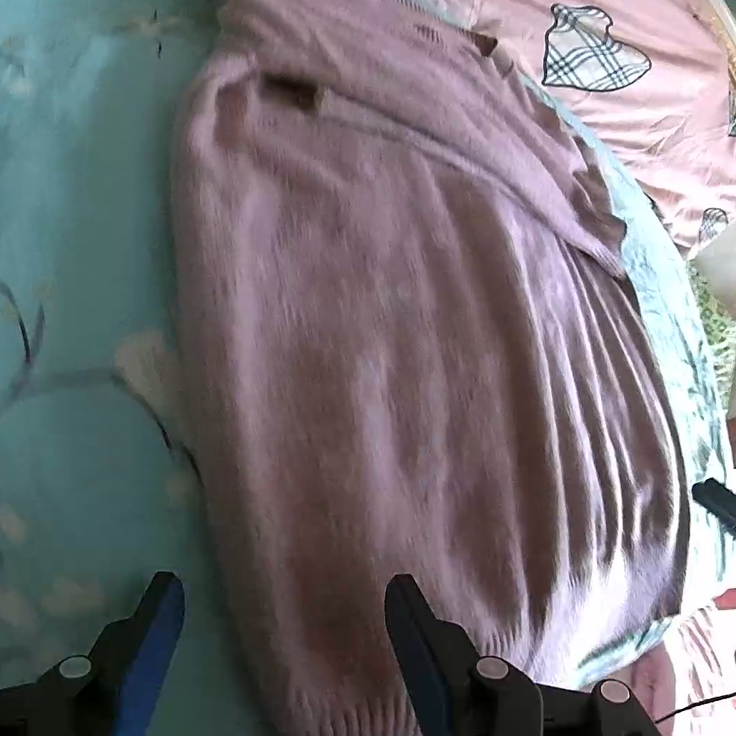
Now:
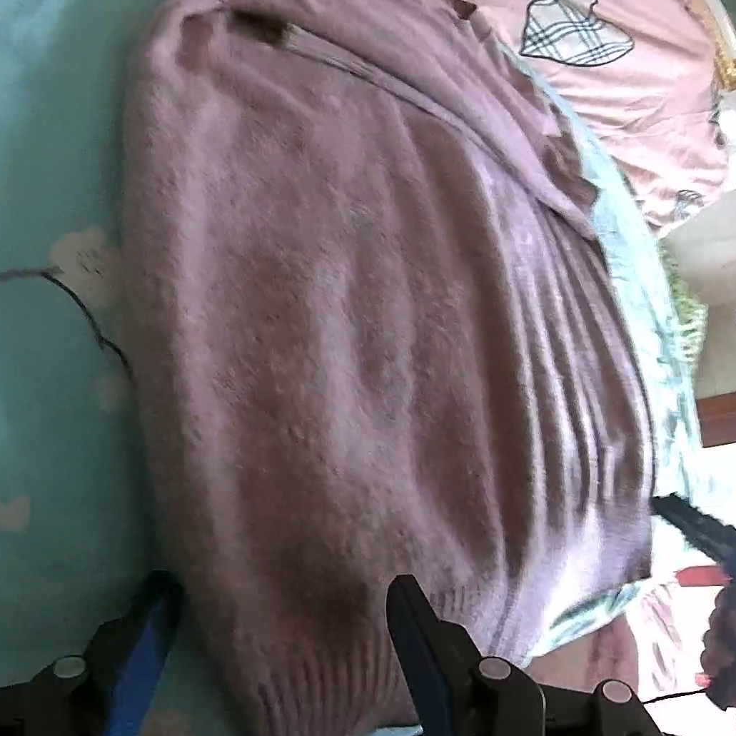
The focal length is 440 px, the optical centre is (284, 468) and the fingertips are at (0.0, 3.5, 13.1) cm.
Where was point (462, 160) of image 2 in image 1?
[492, 218]
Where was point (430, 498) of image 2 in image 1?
[460, 566]
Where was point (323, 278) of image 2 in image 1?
[364, 369]
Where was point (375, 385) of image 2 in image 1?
[412, 471]
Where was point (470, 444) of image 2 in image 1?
[499, 515]
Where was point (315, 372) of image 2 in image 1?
[359, 464]
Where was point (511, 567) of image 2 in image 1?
[535, 622]
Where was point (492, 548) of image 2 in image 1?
[517, 606]
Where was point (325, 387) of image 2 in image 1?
[368, 478]
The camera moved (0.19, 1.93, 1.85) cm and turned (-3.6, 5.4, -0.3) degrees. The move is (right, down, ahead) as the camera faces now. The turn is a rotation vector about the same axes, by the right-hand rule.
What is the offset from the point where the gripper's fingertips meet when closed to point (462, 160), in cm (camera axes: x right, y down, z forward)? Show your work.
Same point in image 1: (492, 218)
Lens distortion: too large to triangulate
Depth ≈ 20.3 cm
Right of the camera ≈ 10.8 cm
Down from the camera ≈ -18.7 cm
From the fingertips = (right, down, depth) − fingertips = (10.8, -18.7, 20.3) − (0.0, 3.5, 13.1) = (10.8, -22.2, 7.2) cm
Would the fingertips close on that exact spot? no
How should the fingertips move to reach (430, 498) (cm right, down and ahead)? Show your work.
Same point in image 1: (460, 566)
Lens distortion: too large to triangulate
Depth ≈ 16.3 cm
Right of the camera ≈ 5.6 cm
Down from the camera ≈ 1.2 cm
From the fingertips = (right, down, depth) − fingertips = (5.6, 1.2, 16.3) − (0.0, 3.5, 13.1) = (5.6, -2.3, 3.2) cm
Would the fingertips close on that exact spot? no
